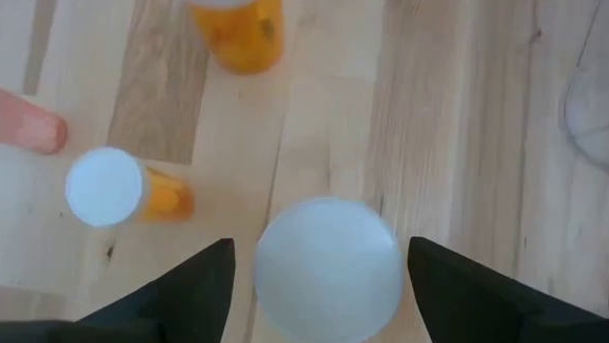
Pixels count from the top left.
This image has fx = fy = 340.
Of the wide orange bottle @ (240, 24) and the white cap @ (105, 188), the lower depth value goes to the white cap.
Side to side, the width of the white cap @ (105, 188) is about 2.7 centimetres.
